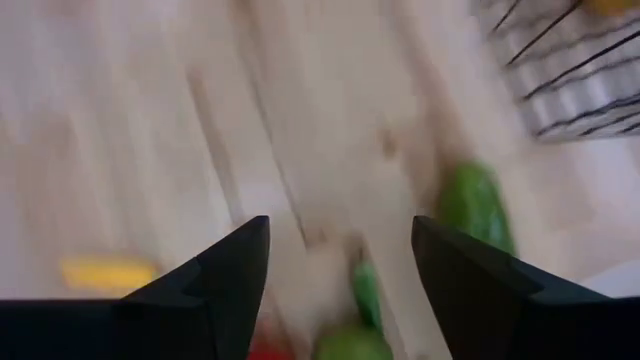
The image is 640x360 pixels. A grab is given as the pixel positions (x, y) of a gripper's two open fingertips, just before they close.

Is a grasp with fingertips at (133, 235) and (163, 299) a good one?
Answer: Yes

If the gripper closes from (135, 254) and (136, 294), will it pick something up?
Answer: Yes

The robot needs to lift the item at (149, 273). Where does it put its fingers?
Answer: [[115, 301], [119, 248]]

